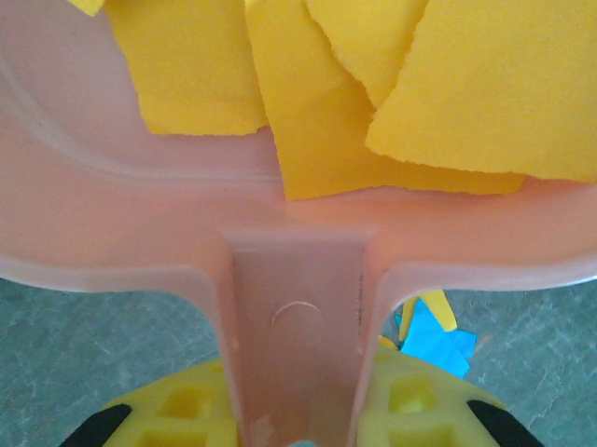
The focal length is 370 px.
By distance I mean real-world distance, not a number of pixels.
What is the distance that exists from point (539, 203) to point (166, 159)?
0.074 meters

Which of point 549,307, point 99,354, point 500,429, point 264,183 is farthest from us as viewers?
point 99,354

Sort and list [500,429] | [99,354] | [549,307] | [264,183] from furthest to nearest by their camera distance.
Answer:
[99,354], [549,307], [264,183], [500,429]

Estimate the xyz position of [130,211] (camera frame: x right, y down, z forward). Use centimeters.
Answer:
(-3.0, -0.2, 6.6)

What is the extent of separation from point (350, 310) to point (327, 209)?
0.061 feet

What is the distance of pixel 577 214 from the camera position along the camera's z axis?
0.063 m

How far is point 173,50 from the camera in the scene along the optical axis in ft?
0.221

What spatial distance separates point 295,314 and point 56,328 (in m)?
0.381

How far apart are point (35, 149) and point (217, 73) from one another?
1.54 inches

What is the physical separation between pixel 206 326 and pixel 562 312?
32.3 centimetres

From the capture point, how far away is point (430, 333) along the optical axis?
1.082 ft

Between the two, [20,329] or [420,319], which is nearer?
[420,319]

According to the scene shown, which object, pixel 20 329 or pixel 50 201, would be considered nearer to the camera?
pixel 50 201

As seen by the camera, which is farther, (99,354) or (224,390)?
(99,354)

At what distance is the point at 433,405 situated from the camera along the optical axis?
6.4cm

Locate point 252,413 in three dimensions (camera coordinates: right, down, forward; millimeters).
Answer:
(-8, 36, 70)

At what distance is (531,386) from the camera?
32.8cm

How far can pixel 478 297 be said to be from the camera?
327 mm

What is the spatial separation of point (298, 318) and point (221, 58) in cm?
4.9

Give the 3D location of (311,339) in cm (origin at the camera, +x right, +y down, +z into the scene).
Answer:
(0.3, 2.0, 6.4)

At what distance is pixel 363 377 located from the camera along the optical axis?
0.205 ft

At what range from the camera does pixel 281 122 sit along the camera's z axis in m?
0.069

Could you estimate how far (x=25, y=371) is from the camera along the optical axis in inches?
14.02
